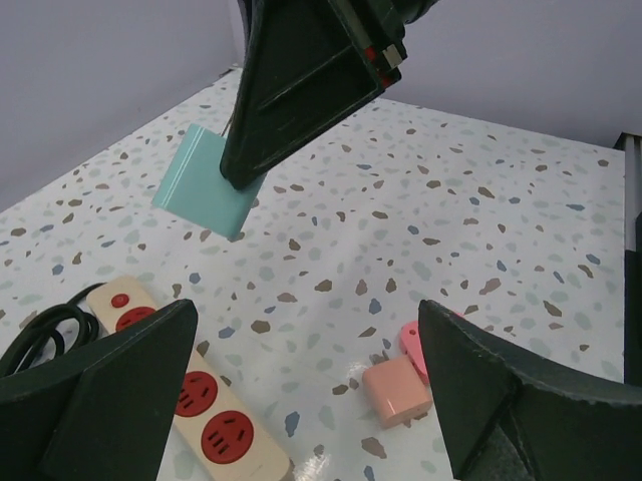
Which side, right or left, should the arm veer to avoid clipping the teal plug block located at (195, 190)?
Right.
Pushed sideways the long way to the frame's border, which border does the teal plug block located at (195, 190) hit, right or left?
Right.
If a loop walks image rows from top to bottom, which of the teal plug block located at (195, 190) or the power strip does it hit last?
The power strip.
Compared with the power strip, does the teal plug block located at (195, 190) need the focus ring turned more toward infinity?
No.
